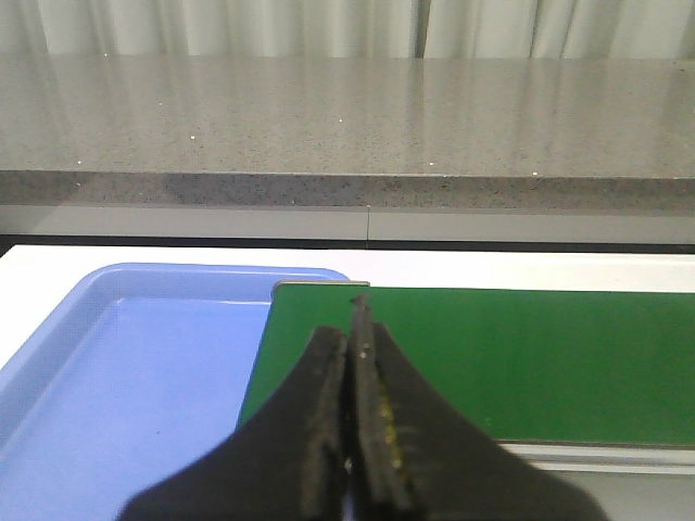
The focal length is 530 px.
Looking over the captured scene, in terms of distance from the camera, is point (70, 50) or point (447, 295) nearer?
point (447, 295)

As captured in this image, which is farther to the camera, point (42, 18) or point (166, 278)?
point (42, 18)

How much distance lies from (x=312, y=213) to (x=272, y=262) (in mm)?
71

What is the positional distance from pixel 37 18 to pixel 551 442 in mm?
1230

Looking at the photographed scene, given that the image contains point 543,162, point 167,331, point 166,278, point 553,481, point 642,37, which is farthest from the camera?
point 642,37

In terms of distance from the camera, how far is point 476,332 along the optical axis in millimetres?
385

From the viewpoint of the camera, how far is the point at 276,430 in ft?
0.245

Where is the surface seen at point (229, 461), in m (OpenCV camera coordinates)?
(-0.015, 0.028, 0.066)

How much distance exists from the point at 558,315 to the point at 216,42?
3.046 ft

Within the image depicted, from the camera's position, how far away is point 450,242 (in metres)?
0.612

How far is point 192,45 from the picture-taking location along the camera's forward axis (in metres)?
1.095

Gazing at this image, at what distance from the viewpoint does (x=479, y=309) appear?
407 mm

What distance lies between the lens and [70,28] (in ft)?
3.573

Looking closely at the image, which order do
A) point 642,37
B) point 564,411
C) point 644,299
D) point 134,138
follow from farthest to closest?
point 642,37, point 134,138, point 644,299, point 564,411

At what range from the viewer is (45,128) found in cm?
70.3

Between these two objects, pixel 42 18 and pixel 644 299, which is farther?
pixel 42 18

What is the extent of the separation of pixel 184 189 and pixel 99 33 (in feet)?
2.315

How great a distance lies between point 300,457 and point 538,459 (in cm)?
28.2

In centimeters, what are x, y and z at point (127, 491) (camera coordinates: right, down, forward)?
(-14.2, 16.4, 34.6)

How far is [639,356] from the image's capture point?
0.360 meters

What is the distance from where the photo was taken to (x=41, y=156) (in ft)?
2.025

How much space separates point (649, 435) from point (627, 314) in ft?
0.380

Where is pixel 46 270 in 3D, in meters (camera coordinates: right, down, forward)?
(-0.325, 0.037, 0.577)
